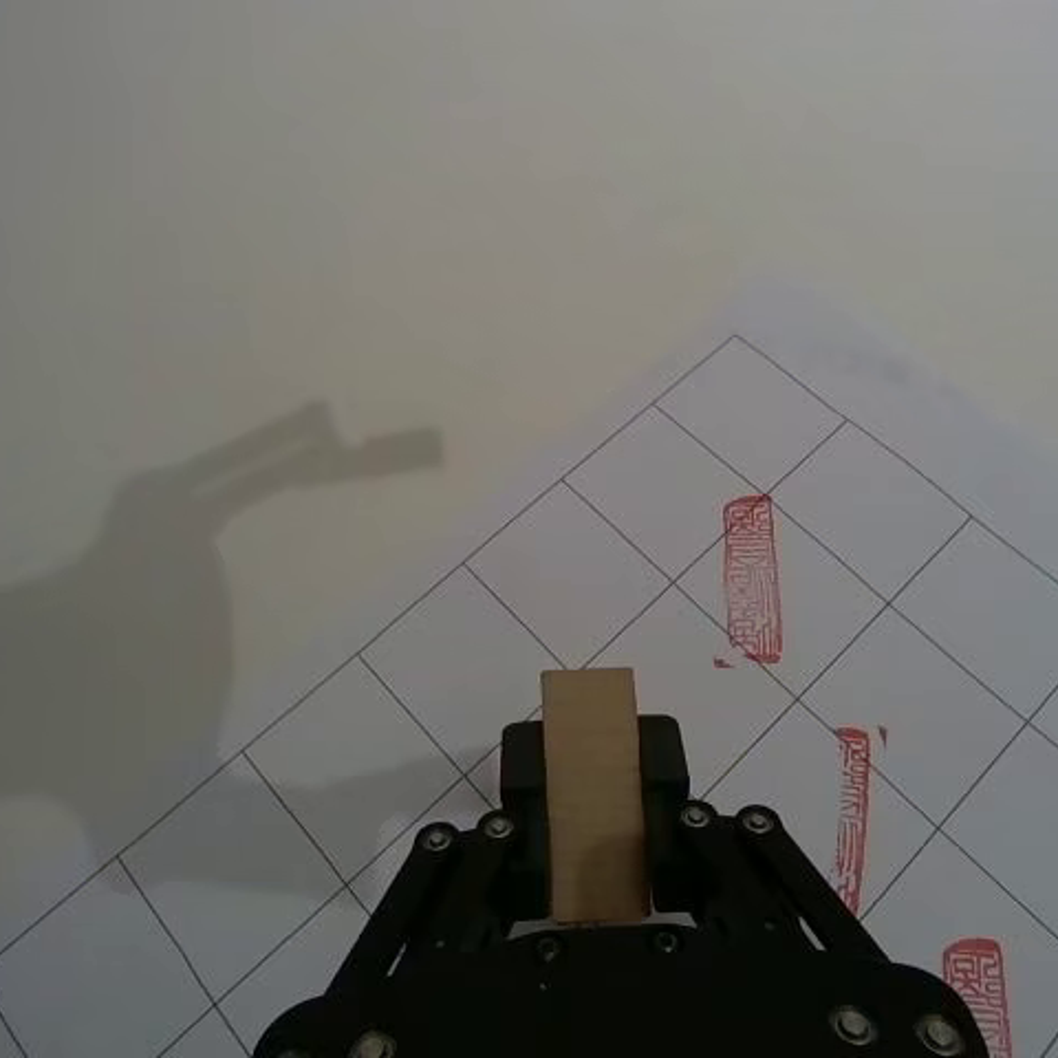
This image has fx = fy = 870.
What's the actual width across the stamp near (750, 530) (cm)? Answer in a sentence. To fit around the stamp near (750, 530), the fingers should spread 1.2 cm.
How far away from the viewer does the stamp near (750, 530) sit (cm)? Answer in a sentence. Judging by eye, the stamp near (750, 530) is 19.6 cm from the camera.
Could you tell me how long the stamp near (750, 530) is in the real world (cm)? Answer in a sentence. The longest visible dimension of the stamp near (750, 530) is 3.7 cm.
